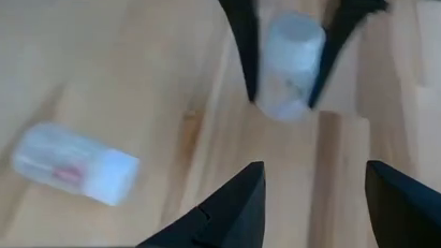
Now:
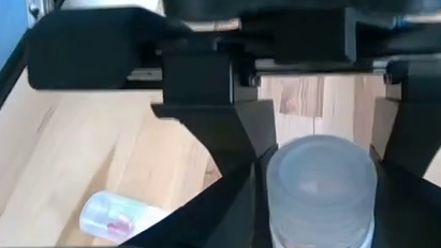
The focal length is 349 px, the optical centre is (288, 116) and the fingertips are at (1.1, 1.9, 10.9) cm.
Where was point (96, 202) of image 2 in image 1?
[39, 136]
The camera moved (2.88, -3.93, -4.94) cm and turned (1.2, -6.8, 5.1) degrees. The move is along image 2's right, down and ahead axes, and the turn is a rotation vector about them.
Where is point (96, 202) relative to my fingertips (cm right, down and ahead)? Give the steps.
Same point in image 1: (39, 136)
Lens distortion: small
Corrected for the turn = (39, 136) rotated by (-1.2, 6.8, -5.1) degrees = (99, 160)
Shift in y = 160 − 202 = -42 px
Pixels from centre = 160 − 116 = 44 px
Depth = (focal length × move down − pixels from centre × move ahead) ÷ shift = (349 × (-3.93) − 44 × (-4.94)) ÷ (-42) = (-1371.57 − (-217.36)) ÷ (-42) = -1154.21 ÷ (-42) = 27.5 cm
Right of the camera ≈ -15.4 cm
Down from the camera ≈ 6.8 cm
Offset = (right, down, depth) − fingertips = (-15.4, 6.8, 27.5) − (1.1, 1.9, 10.9) = (-16.5, 4.9, 16.6) cm
Between the fingers? no
